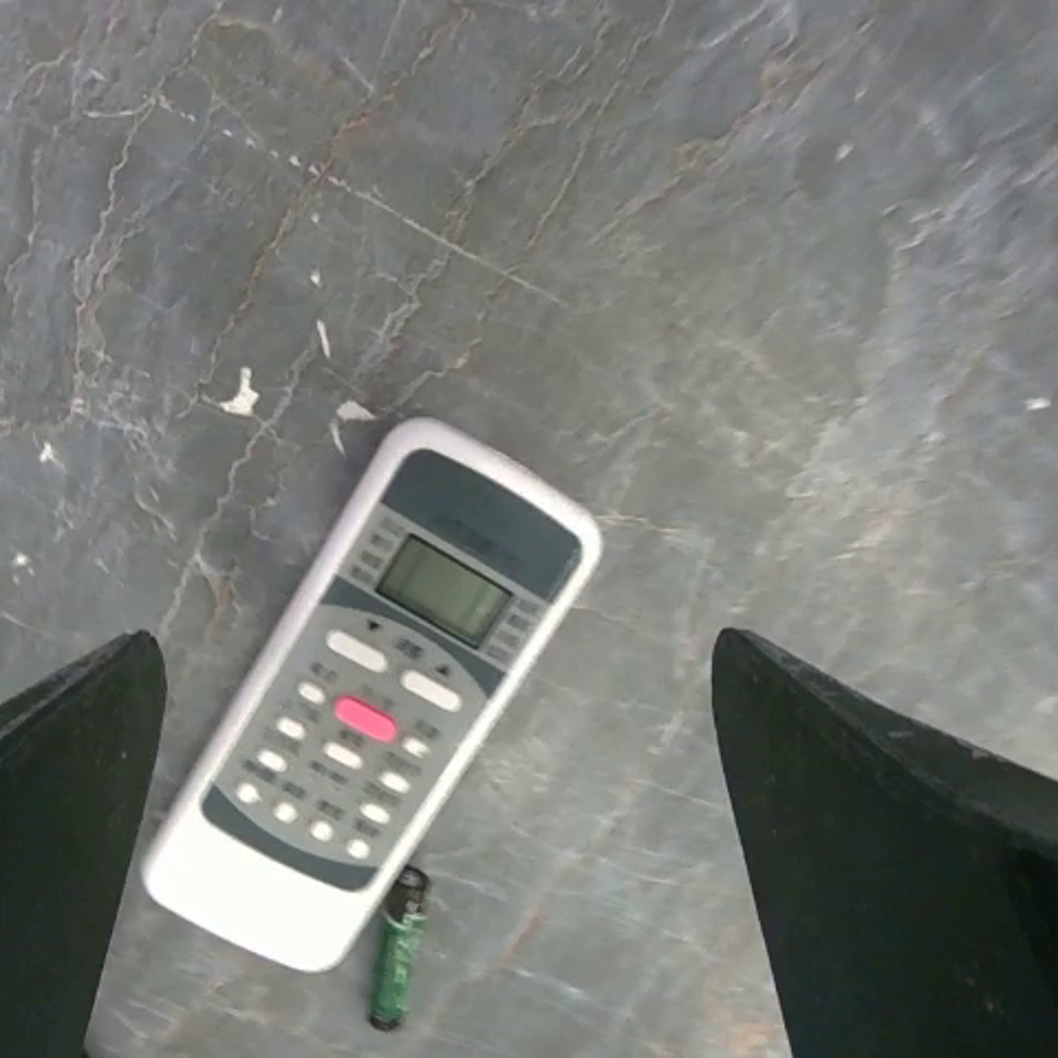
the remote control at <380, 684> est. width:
54 mm
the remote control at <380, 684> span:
134 mm
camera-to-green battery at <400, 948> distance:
243 mm
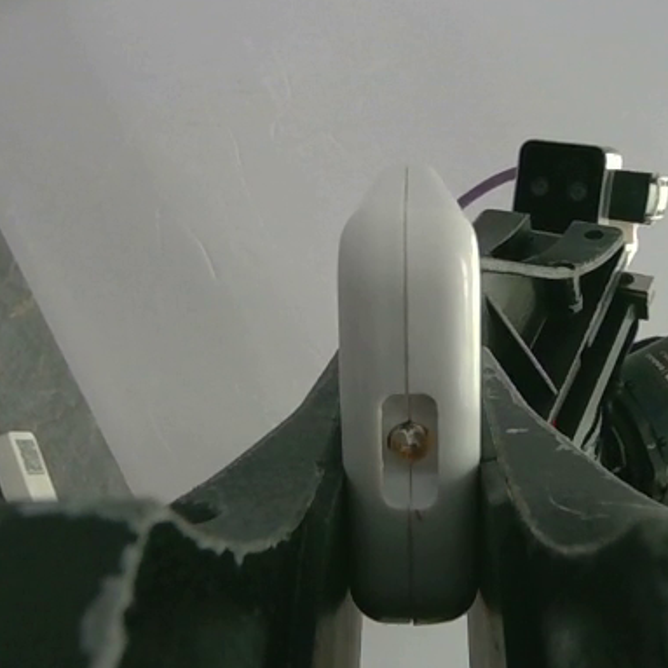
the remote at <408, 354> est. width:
16 mm
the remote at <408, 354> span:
57 mm
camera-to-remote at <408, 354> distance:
87 mm
